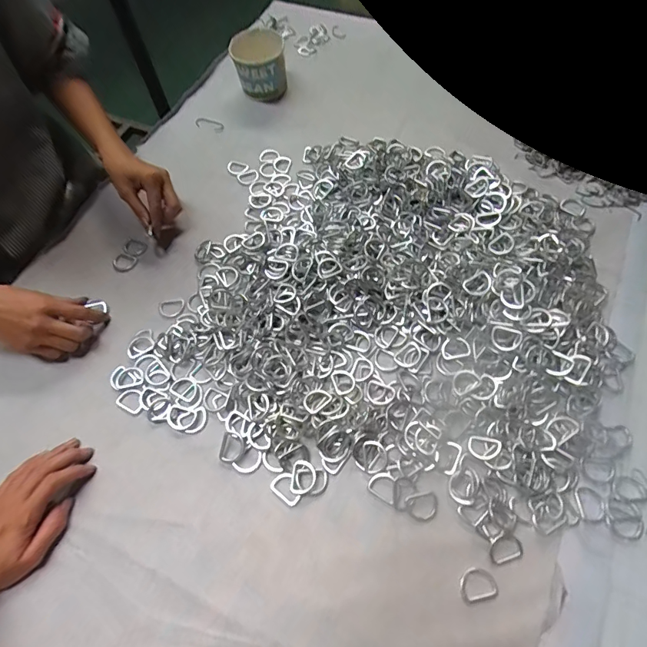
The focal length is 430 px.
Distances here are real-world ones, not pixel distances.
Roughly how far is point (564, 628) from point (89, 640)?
43.2 centimetres

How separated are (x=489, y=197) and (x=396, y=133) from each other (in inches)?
8.16

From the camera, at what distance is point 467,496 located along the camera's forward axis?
42.9 centimetres

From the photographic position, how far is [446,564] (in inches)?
16.06

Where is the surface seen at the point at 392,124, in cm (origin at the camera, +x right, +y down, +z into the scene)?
(11.3, -32.6, 70.2)

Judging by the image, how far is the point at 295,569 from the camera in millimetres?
413

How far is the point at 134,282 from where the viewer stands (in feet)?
1.922

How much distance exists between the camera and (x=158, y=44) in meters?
1.163

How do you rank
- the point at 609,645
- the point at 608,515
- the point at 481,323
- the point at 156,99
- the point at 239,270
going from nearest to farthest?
the point at 609,645 → the point at 608,515 → the point at 481,323 → the point at 239,270 → the point at 156,99

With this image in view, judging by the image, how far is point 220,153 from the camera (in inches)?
26.91

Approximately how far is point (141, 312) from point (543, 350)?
492 millimetres

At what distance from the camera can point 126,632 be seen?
1.297 feet

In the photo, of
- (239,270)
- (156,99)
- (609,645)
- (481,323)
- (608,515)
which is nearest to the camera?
(609,645)

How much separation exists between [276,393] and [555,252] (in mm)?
379

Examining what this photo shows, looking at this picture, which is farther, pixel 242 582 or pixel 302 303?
pixel 302 303

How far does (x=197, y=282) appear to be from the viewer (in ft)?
1.852

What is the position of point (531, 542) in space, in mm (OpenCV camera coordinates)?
(201, 212, 413)

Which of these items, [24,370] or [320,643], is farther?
[24,370]

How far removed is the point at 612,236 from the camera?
574mm

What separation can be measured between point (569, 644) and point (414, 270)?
0.396 m

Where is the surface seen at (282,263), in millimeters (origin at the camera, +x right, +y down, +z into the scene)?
(-53, -77, 552)

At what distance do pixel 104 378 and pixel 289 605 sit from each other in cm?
32.1
